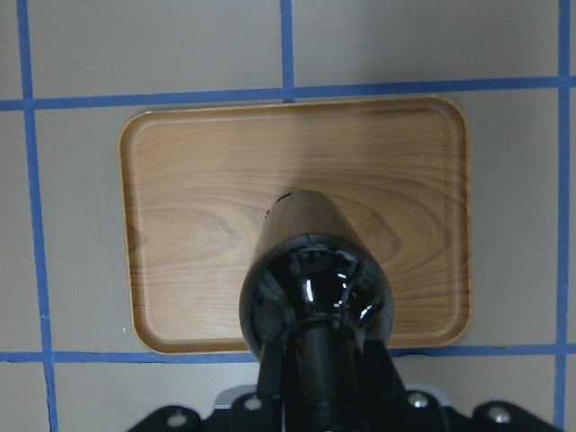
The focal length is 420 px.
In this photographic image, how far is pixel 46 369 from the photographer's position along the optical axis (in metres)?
0.406

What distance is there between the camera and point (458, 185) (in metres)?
0.375

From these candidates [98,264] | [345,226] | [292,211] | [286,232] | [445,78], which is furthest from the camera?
[98,264]

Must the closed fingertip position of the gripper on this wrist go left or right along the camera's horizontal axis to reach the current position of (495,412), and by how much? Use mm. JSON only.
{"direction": "right", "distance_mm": 40}

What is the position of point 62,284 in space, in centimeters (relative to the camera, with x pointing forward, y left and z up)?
(39.9, 22.0, -6.7)

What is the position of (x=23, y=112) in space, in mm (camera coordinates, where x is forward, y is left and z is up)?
(387, 250, 96)

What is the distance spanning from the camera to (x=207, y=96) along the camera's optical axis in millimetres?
379

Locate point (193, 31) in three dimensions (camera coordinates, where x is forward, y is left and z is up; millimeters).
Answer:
(375, 89, 166)

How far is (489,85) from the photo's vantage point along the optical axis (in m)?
0.369

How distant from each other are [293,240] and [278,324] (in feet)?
0.129

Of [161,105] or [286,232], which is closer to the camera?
[286,232]

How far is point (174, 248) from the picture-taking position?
39.0cm

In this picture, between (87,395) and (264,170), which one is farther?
(87,395)

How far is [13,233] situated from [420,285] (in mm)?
387

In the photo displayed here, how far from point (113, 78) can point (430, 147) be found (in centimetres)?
29.5

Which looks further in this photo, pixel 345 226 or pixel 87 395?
pixel 87 395

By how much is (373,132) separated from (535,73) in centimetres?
15.1

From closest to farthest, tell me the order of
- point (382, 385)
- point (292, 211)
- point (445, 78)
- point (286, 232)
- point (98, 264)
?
point (382, 385), point (286, 232), point (292, 211), point (445, 78), point (98, 264)

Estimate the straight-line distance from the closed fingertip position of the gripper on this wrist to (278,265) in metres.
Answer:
0.046

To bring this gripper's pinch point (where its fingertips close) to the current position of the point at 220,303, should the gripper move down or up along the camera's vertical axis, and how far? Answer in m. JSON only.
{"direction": "down", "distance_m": 0.025}

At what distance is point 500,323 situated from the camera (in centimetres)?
38.5

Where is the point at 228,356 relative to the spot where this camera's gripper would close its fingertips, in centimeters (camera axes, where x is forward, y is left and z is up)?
(23.7, 7.3, -7.7)

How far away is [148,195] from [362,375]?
30.1 cm

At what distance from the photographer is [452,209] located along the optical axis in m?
0.377

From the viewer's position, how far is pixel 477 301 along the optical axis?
1.261 ft

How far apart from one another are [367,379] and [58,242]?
358 mm

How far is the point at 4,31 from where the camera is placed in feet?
1.253
